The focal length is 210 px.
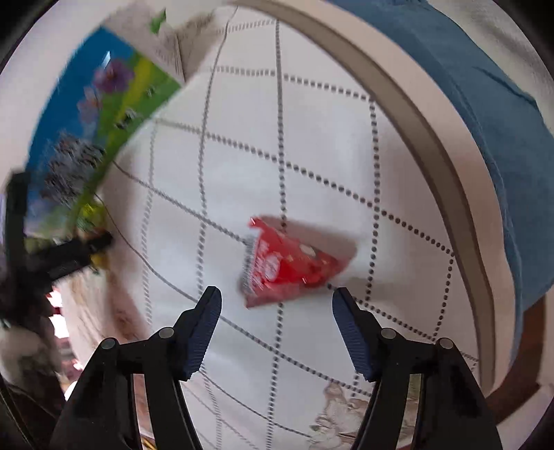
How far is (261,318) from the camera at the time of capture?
128 millimetres

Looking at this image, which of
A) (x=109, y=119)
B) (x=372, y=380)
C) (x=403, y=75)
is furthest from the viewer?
(x=109, y=119)

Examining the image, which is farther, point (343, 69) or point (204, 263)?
point (204, 263)

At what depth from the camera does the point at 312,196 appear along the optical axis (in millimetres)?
113

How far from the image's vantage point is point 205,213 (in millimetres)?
137

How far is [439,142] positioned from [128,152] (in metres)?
0.252

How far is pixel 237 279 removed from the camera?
130mm

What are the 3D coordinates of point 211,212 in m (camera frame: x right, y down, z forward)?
(-0.043, -0.014, 0.135)

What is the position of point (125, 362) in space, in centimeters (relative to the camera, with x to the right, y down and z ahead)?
(-5.3, 4.5, 5.1)

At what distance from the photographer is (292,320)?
0.121m

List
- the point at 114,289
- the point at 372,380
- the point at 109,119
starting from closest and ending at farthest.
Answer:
the point at 372,380, the point at 109,119, the point at 114,289

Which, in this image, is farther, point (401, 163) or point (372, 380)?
point (401, 163)

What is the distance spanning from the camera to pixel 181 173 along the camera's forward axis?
14.2 centimetres

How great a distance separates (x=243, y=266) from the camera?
127 millimetres

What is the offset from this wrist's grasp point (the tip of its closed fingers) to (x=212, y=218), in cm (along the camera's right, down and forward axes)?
(-4.3, -4.7, 0.6)

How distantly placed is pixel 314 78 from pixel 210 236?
0.393ft

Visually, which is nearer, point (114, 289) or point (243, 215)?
point (243, 215)

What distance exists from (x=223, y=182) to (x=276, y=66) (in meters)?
0.087

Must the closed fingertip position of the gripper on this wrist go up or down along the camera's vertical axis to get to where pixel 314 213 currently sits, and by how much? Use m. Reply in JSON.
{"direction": "up", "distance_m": 0.048}

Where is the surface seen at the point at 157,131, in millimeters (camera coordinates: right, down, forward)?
(-103, -89, 148)

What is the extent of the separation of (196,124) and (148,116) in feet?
0.220

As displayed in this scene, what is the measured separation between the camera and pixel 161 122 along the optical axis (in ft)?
0.476

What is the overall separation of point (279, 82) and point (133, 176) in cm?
15.2

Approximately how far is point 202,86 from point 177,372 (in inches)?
7.00

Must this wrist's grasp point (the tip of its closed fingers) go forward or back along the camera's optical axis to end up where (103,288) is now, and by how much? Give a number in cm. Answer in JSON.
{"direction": "forward", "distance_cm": 7.5}

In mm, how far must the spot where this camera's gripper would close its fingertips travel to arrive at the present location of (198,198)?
82

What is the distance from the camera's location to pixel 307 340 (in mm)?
118
